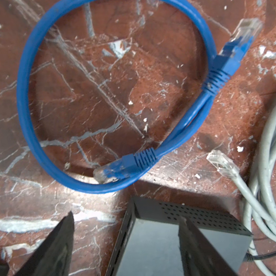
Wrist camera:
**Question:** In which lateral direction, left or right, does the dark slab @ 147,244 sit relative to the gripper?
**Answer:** For the dark slab @ 147,244, it's right.

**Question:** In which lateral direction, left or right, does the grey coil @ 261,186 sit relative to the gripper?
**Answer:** For the grey coil @ 261,186, it's right.

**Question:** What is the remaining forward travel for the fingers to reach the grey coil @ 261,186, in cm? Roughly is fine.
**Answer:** 4 cm forward.

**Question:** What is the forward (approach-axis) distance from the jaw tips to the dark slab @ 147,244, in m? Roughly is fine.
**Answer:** 0.01 m in the pointing direction.

